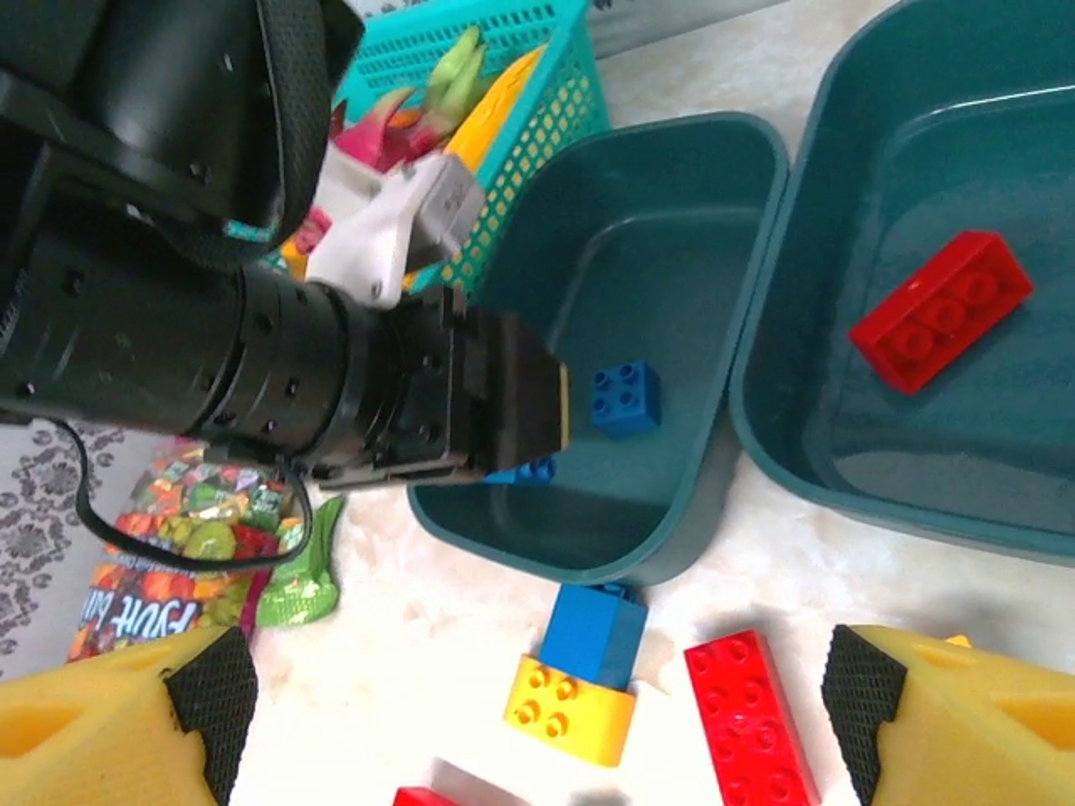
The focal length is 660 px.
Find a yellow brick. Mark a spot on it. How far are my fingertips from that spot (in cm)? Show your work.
Where the fingertips would meet: pixel (542, 659), depth ≈ 9.3 cm
Yellow brick: pixel (580, 717), depth ≈ 29.1 cm
Ahead = object depth − fingertip depth = 29.1 − 9.3 = 19.8 cm
Right of the fingertips ≈ 1.8 cm
Down from the fingertips ≈ 10.1 cm
Distance = √(ahead² + right² + down²) = √(19.8² + 1.8² + 10.1²) = 22.3 cm
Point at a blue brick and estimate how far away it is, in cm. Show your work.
Position in the image: (592, 642)
Opposite edges: (551, 617), (639, 645)
Span in the image = √((639 − 551)² + (645 − 617)²) = 92 px
Actual span ≈ 4.3 cm
Distance from the camera = focal length × actual span ÷ span in the image = 660 × 4.3 ÷ 92 = 30.8 cm
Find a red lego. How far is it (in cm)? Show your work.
Position in the image: (971, 284)
Opposite edges: (913, 275), (971, 343)
Span in the image = √((971 − 913)² + (343 − 275)²) = 89 px
Actual span ≈ 3.6 cm
Distance from the camera = focal length × actual span ÷ span in the image = 660 × 3.6 ÷ 89 = 26.7 cm
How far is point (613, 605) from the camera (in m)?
0.291
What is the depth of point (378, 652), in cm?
39.6
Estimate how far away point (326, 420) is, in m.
0.201
